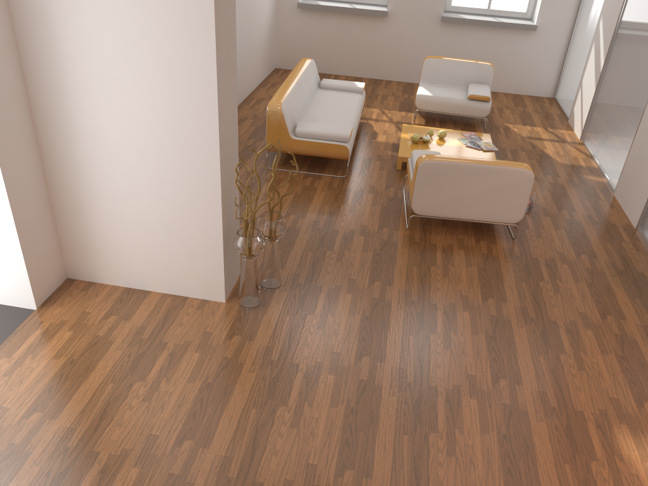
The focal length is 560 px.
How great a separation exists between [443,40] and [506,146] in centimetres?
256

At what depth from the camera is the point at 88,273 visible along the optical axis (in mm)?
3785

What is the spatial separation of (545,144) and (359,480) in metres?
5.25

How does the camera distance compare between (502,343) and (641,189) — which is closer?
(502,343)

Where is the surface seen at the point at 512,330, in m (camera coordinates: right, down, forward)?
(1.23, 0.57, 3.66)

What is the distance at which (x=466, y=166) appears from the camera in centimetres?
433

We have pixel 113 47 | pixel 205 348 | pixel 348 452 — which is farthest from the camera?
pixel 205 348

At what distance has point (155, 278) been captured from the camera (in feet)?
12.2

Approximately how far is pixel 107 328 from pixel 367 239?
2079mm

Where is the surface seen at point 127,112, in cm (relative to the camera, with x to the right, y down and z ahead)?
(-110, -73, 313)

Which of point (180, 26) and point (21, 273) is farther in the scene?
point (21, 273)

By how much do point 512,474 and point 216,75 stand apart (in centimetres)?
249

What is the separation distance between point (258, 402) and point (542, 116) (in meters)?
6.24

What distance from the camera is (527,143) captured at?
21.9 feet

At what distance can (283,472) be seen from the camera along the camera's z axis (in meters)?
2.65

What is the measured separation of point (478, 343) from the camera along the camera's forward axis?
11.6ft

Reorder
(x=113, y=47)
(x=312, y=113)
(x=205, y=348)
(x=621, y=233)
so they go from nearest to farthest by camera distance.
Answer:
(x=113, y=47)
(x=205, y=348)
(x=621, y=233)
(x=312, y=113)

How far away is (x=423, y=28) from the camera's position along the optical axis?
27.0 feet

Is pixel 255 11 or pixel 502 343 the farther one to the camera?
pixel 255 11

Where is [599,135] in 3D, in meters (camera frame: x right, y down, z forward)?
(3.08, -1.21, 6.27)

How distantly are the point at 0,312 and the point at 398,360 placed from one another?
3.08 meters

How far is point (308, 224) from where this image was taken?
4.68m

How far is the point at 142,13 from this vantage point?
2.84 metres
